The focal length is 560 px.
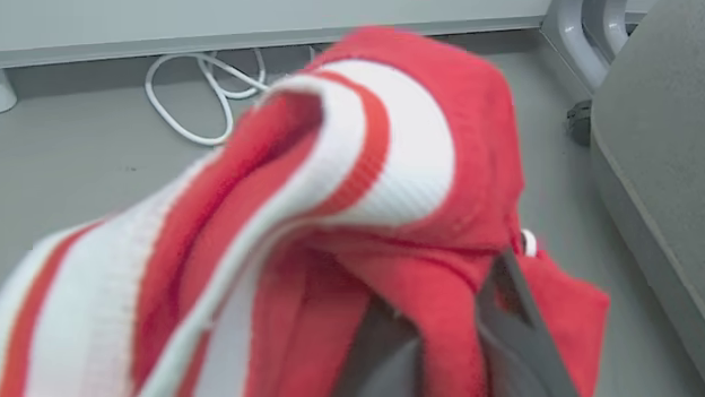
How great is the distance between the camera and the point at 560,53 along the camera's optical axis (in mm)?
730

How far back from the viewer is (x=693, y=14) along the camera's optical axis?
0.42 m

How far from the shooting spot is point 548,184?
65.3cm

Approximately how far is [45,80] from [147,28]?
0.532 feet

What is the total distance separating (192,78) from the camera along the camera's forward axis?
717mm

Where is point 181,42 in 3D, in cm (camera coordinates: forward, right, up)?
(64.6, -18.1, 16.9)

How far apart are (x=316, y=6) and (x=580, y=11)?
0.36 m

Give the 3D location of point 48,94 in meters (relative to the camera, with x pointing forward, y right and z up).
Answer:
(0.689, -0.335, 0.117)

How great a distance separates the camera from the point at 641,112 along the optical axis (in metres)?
0.47

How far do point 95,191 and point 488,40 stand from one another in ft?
1.80

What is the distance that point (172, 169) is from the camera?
636 mm

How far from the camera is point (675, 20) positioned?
17.15 inches

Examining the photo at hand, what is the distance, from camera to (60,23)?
59.9cm

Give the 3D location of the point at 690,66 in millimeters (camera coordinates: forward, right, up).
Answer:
(413, 278, 111)

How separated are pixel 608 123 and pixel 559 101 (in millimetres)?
232

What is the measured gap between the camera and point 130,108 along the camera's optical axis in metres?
0.69
